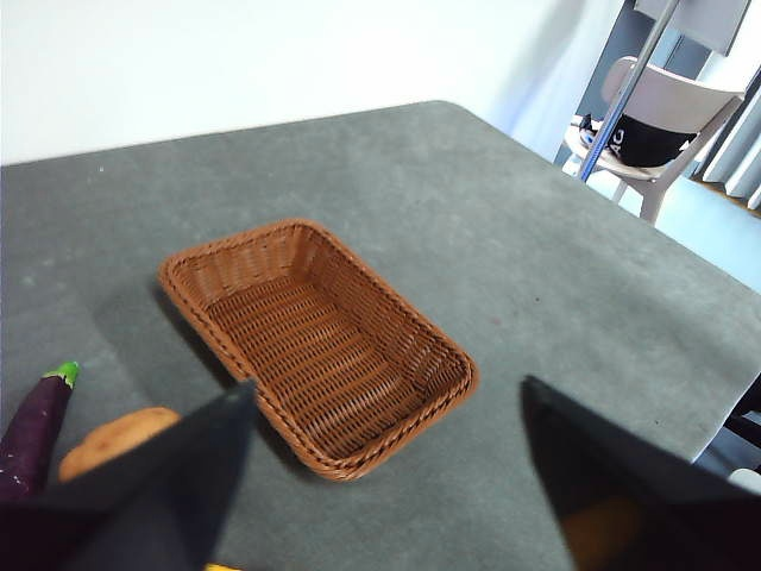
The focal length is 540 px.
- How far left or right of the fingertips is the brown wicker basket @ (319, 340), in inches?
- 2.9 in to the left.
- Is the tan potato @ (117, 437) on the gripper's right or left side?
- Hmm, left.
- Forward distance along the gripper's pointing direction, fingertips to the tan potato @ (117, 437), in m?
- It's 0.216 m.
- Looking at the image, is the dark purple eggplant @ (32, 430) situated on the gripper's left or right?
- Left, judging by the image.
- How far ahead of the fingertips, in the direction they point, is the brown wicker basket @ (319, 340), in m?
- Roughly 0.401 m ahead of the tips.
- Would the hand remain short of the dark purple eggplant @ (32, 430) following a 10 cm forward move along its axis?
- yes
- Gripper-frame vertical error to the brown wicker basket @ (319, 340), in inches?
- It's 7.2 in down in the gripper's frame.
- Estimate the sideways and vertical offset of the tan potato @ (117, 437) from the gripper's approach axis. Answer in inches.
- It's 7.8 in to the left and 6.7 in down in the gripper's frame.
